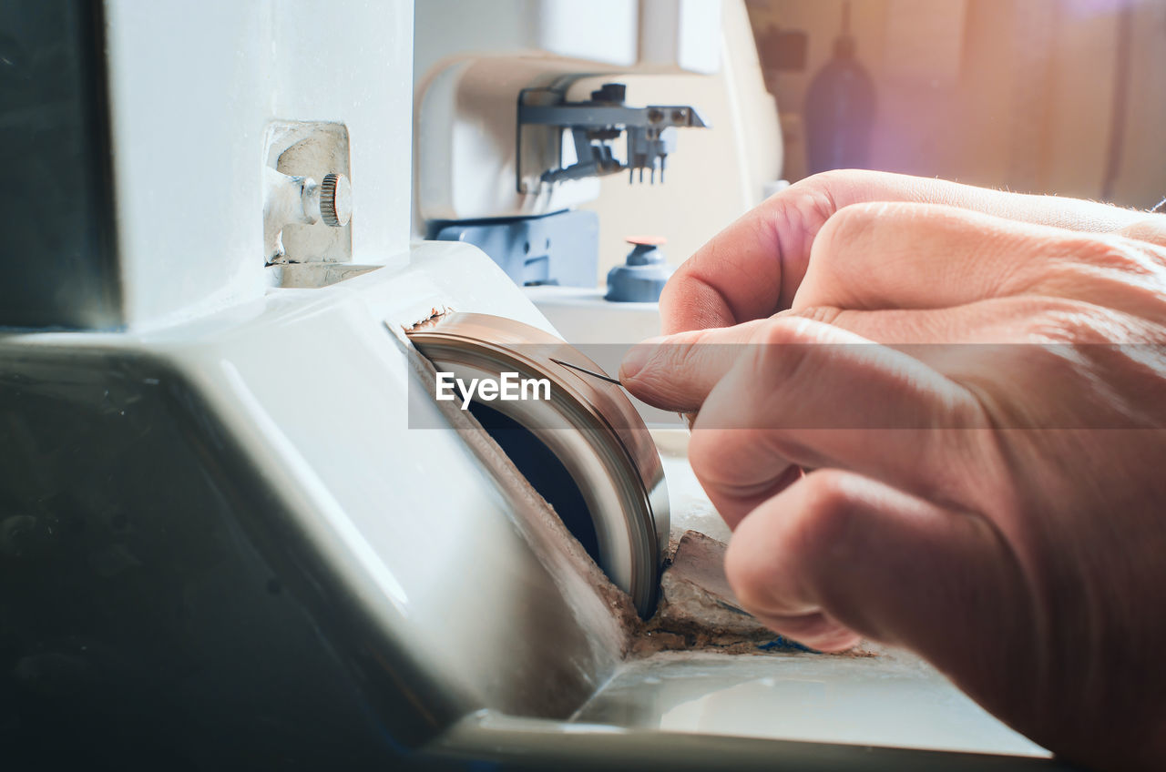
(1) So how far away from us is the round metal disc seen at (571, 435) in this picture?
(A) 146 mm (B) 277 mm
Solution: (B) 277 mm
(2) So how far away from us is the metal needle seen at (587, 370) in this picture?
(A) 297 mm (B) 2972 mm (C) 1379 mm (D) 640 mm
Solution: (A) 297 mm
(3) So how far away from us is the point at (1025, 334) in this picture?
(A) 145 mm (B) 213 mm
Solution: (B) 213 mm
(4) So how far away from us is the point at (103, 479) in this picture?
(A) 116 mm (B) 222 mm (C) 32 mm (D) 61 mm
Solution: (B) 222 mm
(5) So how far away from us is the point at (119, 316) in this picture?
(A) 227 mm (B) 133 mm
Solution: (A) 227 mm
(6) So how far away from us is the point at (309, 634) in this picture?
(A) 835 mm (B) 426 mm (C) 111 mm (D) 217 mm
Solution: (D) 217 mm
